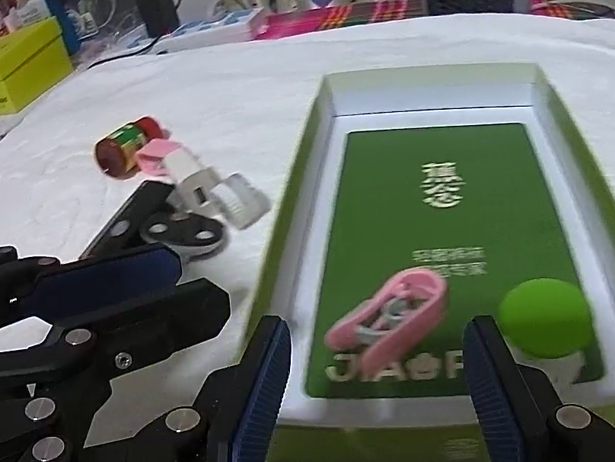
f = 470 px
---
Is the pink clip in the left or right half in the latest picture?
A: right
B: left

A

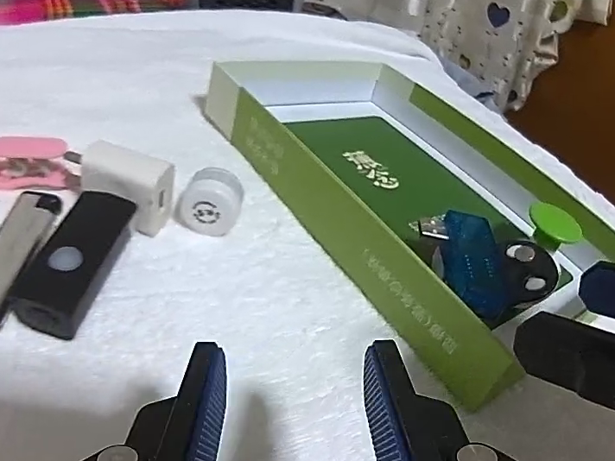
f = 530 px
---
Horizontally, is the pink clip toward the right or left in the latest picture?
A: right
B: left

B

